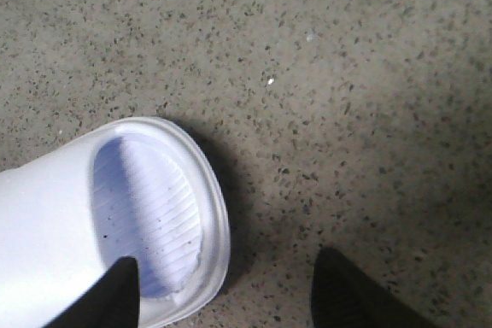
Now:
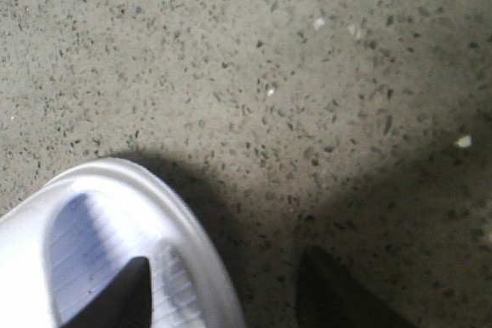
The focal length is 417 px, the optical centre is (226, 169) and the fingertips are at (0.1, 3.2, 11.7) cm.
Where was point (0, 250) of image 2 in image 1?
[52, 171]
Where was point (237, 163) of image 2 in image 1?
[238, 130]
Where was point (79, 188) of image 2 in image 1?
[121, 131]
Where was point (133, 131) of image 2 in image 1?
[163, 103]
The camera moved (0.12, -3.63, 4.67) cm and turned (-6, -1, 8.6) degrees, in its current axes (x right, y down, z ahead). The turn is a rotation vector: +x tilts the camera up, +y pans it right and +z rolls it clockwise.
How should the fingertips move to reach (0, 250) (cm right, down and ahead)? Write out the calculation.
In image 1: (52, 171)
Lens distortion: small
Corrected for the turn = (52, 171) rotated by (6, 1, -8.6) degrees = (59, 153)
Shift in y = 153 - 250 = -97 px
Pixels from centre = 153 - 169 = -16 px
Depth = (focal length · move down - pixels from centre · move ahead) / shift = (417 · (-3.63) - (-16) · 4.67) / (-97) = (-1513.71 - (-74.72)) / (-97) = -1438.99 / (-97) = 14.8 cm
Right of the camera = (x - centre x) · depth / focal length = (0 - 226) · 14.8 / 417 = -8.0 cm
Down from the camera = (y - centre y) · depth / focal length = (250 - 169) · 14.8 / 417 = 2.9 cm
From the fingertips = (right, down, depth) - fingertips = (-8.0, 2.9, 14.8) - (0.1, 3.2, 11.7) = (-8.1, -0.3, 3.1) cm
Between the fingers? no
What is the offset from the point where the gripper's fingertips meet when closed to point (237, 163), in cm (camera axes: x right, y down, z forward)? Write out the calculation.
In image 1: (238, 130)
Lens distortion: small
Corrected for the turn = (238, 130) rotated by (6, 1, -8.6) degrees = (236, 84)
Shift in y = 84 - 163 = -79 px
Pixels from centre = 84 - 169 = -85 px
Depth = (focal length · move down - pixels from centre · move ahead) / shift = (417 · (-3.63) - (-85) · 4.67) / (-79) = (-1513.71 - (-396.95)) / (-79) = -1116.76 / (-79) = 14.1 cm
Right of the camera = (x - centre x) · depth / focal length = (237 - 226) · 14.1 / 417 = 0.4 cm
Down from the camera = (y - centre y) · depth / focal length = (163 - 169) · 14.1 / 417 = -0.2 cm
From the fingertips = (right, down, depth) - fingertips = (0.4, -0.2, 14.1) - (0.1, 3.2, 11.7) = (0.3, -3.4, 2.4) cm
Between the fingers? no
